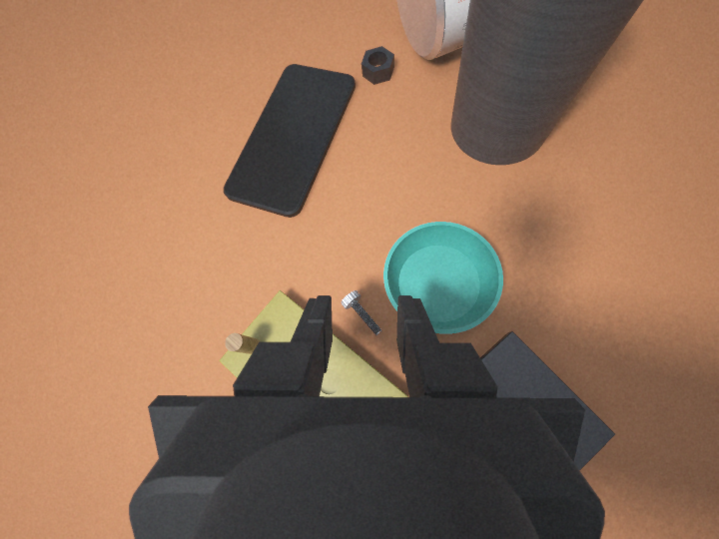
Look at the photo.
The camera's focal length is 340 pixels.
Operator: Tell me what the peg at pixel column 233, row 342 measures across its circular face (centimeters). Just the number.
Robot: 1.1
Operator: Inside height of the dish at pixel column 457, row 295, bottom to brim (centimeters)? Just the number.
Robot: 1.9
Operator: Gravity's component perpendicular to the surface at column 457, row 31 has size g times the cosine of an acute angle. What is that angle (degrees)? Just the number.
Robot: 87
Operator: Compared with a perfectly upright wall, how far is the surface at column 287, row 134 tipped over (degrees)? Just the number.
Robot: 90
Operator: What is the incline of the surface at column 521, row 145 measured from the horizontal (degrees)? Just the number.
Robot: 88
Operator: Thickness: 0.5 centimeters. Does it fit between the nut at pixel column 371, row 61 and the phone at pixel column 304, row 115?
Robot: yes
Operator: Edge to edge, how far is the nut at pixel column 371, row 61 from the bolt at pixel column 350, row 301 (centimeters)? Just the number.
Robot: 19.0
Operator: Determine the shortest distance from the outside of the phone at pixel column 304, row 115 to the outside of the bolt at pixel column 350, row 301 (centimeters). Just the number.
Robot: 8.0
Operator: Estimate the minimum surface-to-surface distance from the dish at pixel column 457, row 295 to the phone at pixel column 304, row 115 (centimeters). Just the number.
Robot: 8.3
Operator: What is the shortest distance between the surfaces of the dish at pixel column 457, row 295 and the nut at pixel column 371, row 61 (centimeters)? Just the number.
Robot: 15.1
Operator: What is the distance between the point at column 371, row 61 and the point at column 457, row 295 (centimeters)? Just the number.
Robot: 22.2
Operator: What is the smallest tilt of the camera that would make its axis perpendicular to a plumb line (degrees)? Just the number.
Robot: 71
